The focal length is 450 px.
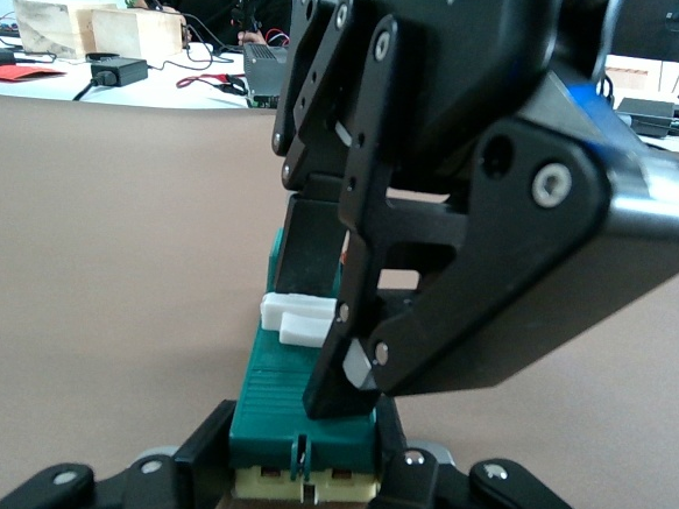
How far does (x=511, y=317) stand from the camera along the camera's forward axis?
7.5 cm

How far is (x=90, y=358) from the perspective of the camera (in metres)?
0.184

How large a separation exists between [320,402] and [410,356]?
0.044 metres

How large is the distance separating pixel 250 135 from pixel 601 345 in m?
0.391

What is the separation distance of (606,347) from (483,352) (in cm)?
17.1

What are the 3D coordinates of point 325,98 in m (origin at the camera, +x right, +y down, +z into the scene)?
(-0.004, -0.045, 0.128)

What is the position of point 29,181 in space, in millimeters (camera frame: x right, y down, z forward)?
(-233, -55, 334)

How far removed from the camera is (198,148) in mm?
434

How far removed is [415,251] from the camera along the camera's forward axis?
115 mm

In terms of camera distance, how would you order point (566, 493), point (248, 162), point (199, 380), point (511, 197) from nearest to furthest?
1. point (511, 197)
2. point (566, 493)
3. point (199, 380)
4. point (248, 162)

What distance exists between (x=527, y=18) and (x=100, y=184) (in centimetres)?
34.3

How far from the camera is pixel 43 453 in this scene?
14.5 cm

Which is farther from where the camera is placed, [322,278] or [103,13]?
[103,13]

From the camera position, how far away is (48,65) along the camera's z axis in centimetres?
76.4

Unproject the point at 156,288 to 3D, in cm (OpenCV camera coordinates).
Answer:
(-9.4, 1.7, 23.0)

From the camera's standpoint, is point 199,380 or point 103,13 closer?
point 199,380

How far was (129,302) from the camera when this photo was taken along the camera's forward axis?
0.218 m

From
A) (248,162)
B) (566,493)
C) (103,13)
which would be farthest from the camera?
(103,13)

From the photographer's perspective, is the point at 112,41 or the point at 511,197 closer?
the point at 511,197

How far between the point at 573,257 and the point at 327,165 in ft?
0.311

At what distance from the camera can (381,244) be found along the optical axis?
4.13 inches

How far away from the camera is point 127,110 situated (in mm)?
540

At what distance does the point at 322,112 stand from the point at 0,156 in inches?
14.75
